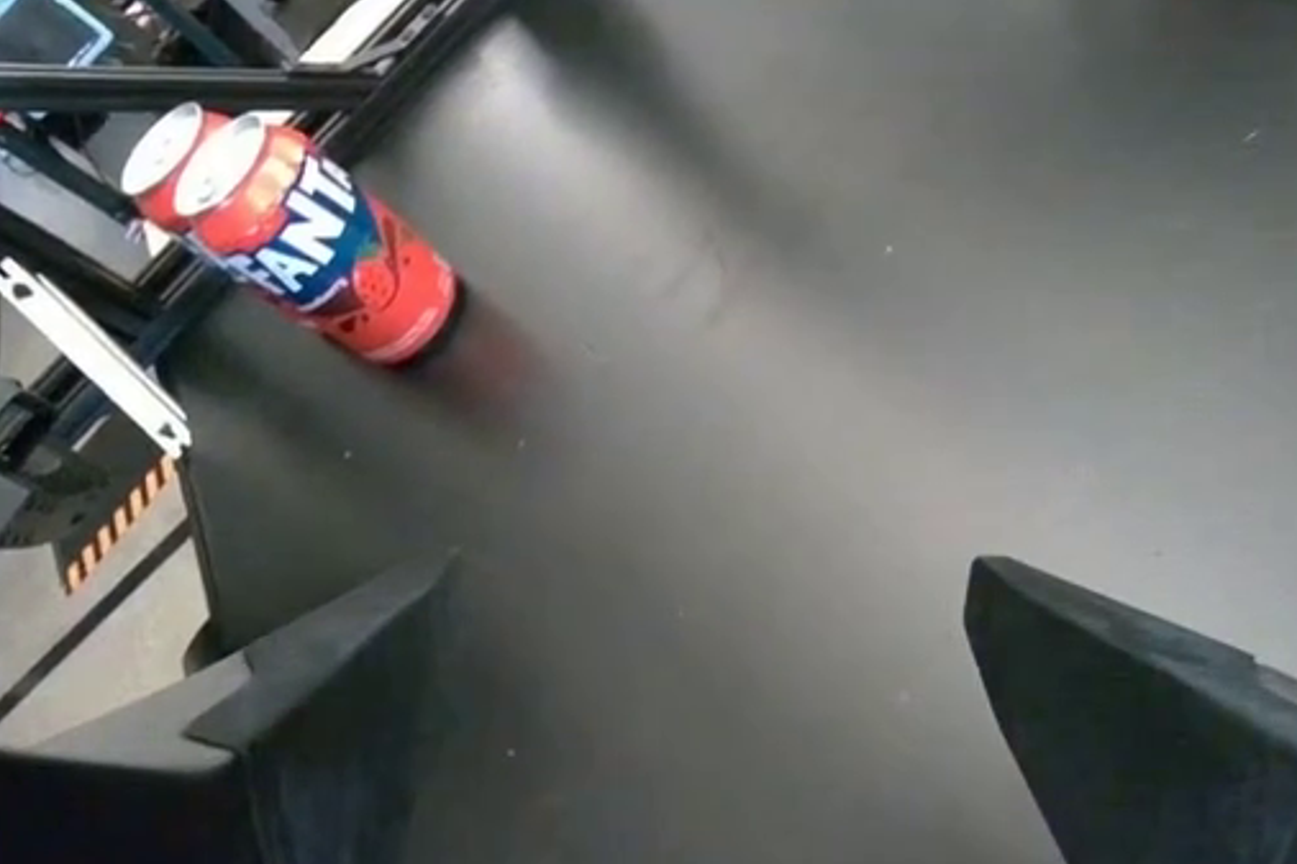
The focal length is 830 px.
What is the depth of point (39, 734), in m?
1.920
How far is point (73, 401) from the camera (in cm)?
58.2
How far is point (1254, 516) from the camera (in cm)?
22.0
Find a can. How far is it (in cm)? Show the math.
Position in the image: (306, 237)
Opposite edges: (273, 299), (360, 192)
Size in the image = √((360 - 273)² + (299 - 192)²) = 138 px
Real size ≈ 6.3 cm
Distance = focal length × real size / size in the image = 830 × 6.3 / 138 = 37.9 cm
